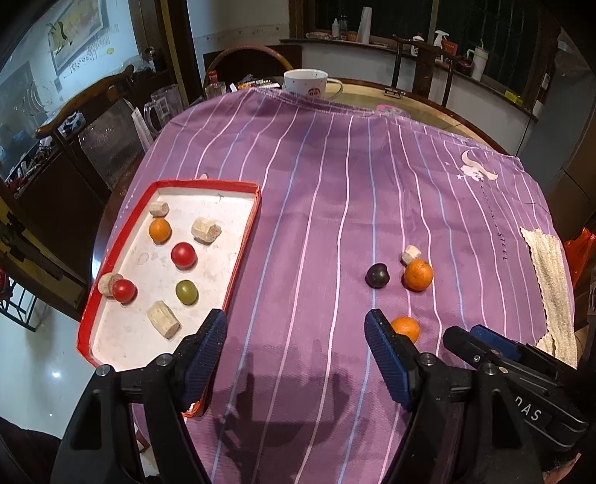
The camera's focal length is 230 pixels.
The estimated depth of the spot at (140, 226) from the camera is 12.3 inches.
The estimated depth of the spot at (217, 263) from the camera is 10.8 inches.
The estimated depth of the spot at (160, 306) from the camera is 8.5 inches.
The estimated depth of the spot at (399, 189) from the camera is 13.4 inches.
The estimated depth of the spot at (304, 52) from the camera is 47.6 inches.
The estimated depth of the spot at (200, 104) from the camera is 15.9 inches.
